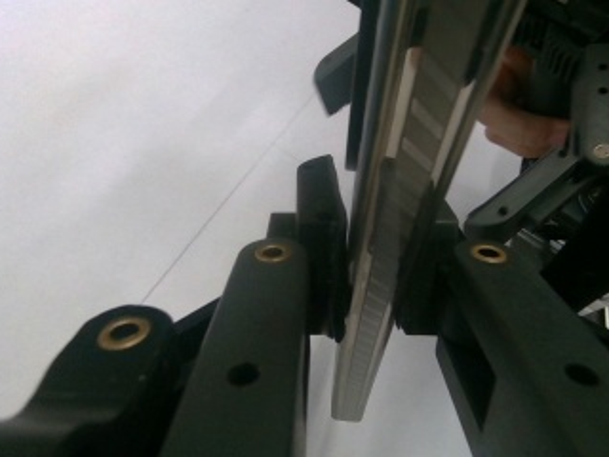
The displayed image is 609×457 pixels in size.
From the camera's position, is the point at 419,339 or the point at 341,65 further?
the point at 419,339

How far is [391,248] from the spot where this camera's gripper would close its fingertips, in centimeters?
2.8

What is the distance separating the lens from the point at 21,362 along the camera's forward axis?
0.184 m

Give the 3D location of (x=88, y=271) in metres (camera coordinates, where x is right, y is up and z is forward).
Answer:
(-0.108, -0.021, 0.213)

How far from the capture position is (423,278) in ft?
0.286

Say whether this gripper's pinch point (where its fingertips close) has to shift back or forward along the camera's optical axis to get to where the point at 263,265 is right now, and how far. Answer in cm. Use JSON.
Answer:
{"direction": "back", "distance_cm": 2.8}

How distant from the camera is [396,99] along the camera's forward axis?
60mm

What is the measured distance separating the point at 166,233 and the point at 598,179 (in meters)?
0.205

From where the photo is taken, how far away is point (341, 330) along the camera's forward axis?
9.8 cm

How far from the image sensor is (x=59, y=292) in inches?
8.02

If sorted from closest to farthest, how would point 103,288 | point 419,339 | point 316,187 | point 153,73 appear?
point 316,187, point 103,288, point 419,339, point 153,73

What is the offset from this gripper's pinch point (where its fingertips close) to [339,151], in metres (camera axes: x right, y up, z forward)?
(0.016, 0.055, 0.211)

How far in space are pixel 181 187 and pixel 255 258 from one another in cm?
18.9

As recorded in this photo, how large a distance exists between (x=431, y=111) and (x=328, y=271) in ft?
0.142

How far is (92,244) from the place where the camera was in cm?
22.1

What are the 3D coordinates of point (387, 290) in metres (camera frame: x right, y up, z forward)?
(0.018, -0.014, 0.090)

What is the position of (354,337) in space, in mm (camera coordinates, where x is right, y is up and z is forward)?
(13, -28, 105)

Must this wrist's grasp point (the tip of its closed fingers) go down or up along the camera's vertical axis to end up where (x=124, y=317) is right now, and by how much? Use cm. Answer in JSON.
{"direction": "down", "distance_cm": 1.9}

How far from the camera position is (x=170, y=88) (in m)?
0.295

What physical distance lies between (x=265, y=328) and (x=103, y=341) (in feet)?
0.078

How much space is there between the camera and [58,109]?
0.257m

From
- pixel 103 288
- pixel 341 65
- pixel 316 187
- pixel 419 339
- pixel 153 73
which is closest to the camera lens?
pixel 316 187

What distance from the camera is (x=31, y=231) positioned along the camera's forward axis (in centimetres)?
21.5

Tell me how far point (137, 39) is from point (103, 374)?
313mm

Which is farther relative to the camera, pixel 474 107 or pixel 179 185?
pixel 179 185

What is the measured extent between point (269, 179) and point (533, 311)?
0.758 feet

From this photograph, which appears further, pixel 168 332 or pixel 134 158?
pixel 134 158
